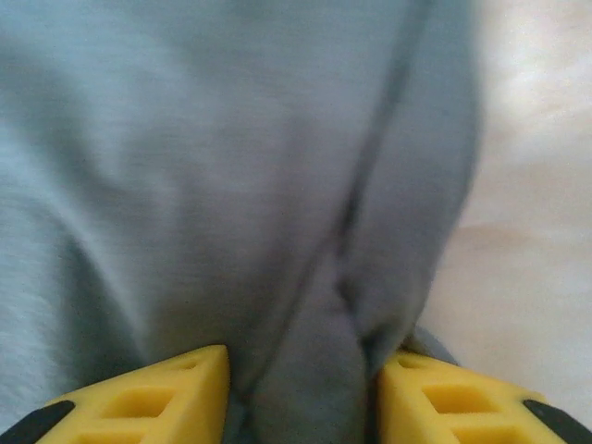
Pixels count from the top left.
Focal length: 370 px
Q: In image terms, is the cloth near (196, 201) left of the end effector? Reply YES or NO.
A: YES
